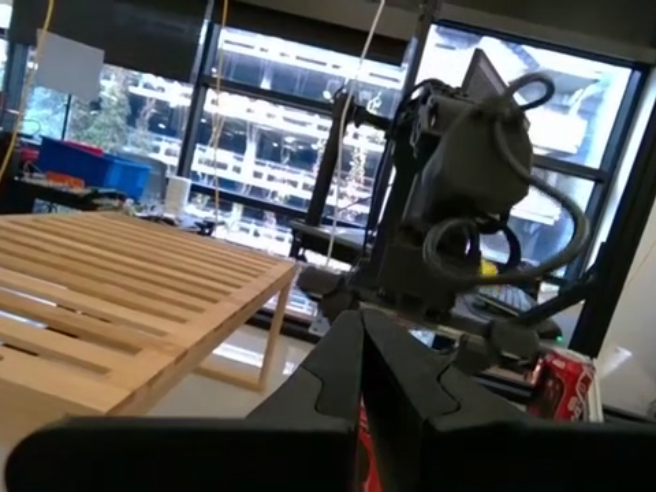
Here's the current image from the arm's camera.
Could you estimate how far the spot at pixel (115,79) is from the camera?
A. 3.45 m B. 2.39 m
A
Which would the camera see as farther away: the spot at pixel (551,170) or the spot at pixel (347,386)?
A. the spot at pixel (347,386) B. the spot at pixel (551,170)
B
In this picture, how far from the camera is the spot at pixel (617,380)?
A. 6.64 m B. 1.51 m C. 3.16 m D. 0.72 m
C
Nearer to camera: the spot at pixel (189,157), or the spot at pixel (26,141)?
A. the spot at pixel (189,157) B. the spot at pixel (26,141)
B
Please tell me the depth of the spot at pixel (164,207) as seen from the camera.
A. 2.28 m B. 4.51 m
A
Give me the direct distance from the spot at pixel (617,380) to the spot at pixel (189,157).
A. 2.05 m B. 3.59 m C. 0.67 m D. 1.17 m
B
